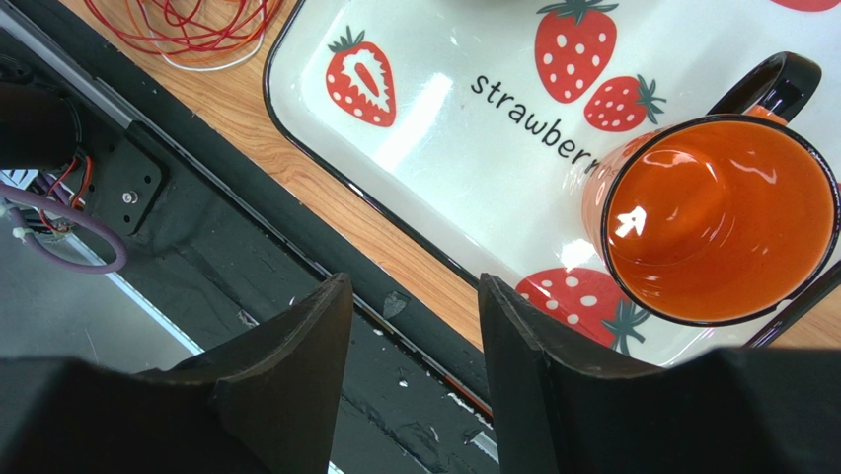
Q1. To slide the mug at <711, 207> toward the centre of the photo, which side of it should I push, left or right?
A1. right

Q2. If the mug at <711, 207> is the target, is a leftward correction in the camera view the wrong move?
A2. yes

